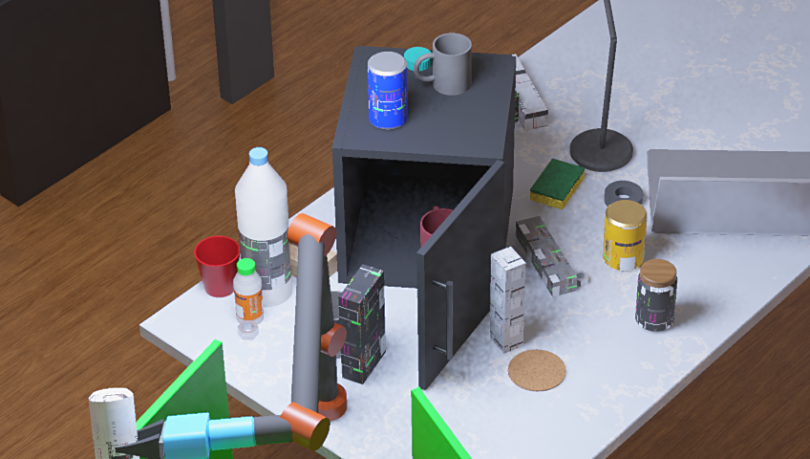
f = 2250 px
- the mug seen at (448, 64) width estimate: 0.1 m
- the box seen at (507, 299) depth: 3.8 m
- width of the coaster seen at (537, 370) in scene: 0.1 m
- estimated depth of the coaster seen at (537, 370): 3.8 m
